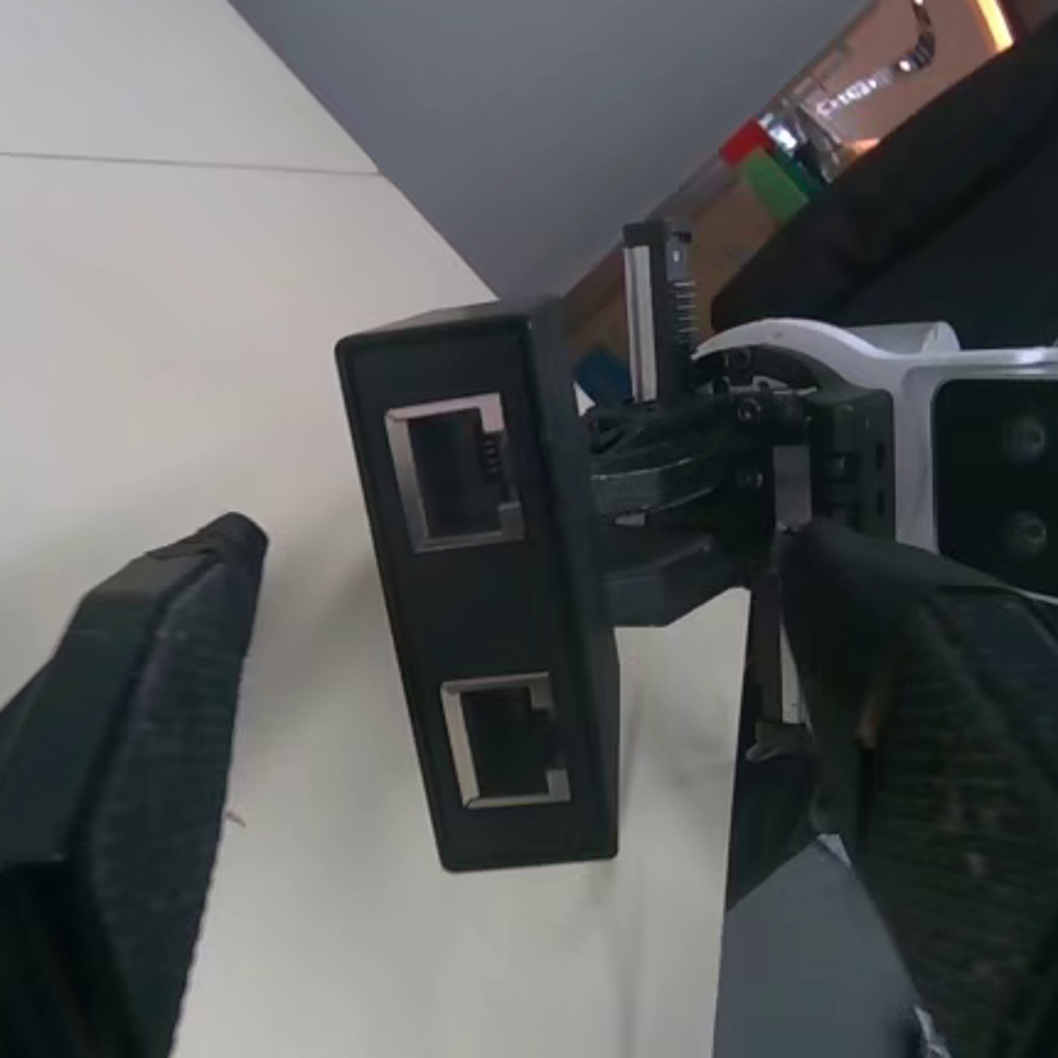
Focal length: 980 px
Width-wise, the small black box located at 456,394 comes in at 24 millimeters.
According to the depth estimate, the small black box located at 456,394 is 107 millimeters from the camera.
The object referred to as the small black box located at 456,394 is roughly 68 millimeters long.
